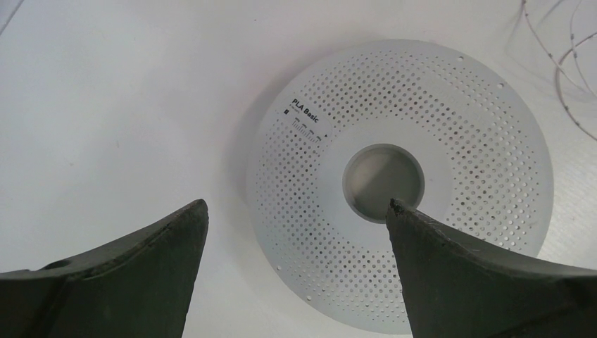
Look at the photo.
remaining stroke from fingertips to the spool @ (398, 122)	3 inches
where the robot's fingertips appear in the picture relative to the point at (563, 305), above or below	above
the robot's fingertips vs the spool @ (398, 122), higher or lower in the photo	lower
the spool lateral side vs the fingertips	right
